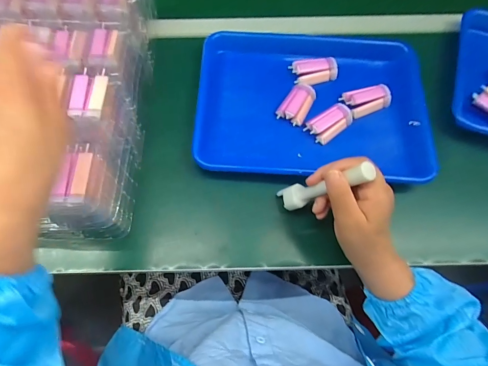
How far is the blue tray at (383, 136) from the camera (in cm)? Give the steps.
Endpoints: (197, 103), (430, 118)
Real span: about 35.2 cm
Span in pixels = sqrt((430 - 197)^2 + (118 - 103)^2) = 233 px
Focal length: about 300 px
Distance from the camera = focal length * real span / span in pixels = 300 * 35.2 / 233 = 45.3 cm
